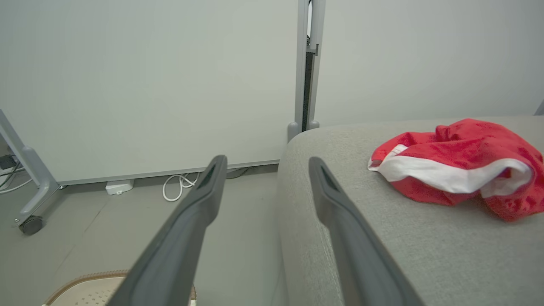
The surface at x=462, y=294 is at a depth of 17.2 cm.
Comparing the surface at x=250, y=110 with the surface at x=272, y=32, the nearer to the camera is the surface at x=272, y=32.
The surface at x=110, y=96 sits 63.1 cm from the camera.
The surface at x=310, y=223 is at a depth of 28.8 cm.
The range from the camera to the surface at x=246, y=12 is 56.4 cm.
